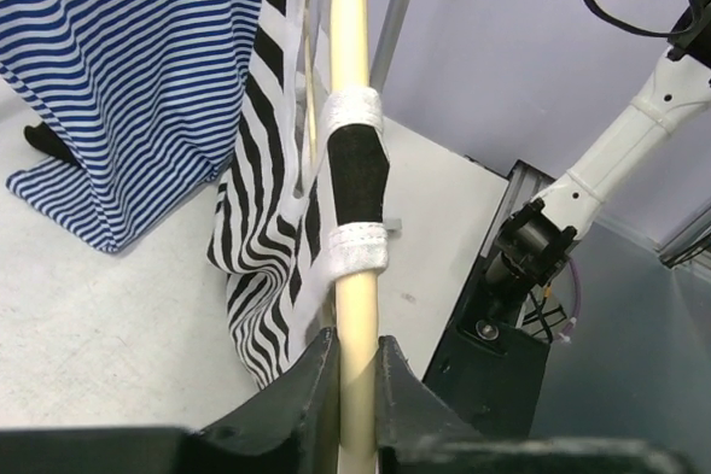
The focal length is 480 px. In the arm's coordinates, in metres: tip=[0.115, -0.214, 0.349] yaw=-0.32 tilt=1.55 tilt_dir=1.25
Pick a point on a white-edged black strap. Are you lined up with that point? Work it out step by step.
White-edged black strap: at (356, 175)
Where the gripper would land if it went straight down: (359, 343)
Offset right in the image ~ -0.014 m
Offset up in the image ~ 0.021 m
Image right, in the arm's axes = (cos(yaw), sin(yaw)) = (cos(-0.32), sin(-0.32)) = (0.949, -0.315)
Image up, in the arm's axes = (-sin(yaw), cos(yaw)) = (0.315, 0.949)
Move = offset right * image right + offset up * image up = -0.014 * (0.949, -0.315) + 0.021 * (0.315, 0.949) = (-0.007, 0.024) m
Target = tip + move = (0.115, -0.214) + (-0.007, 0.024) = (0.108, -0.190) m
Length of the move = sqrt((-0.007)**2 + 0.024**2) = 0.025 m
Lined up (within 0.02 m)? 0.025 >= 0.02, so no
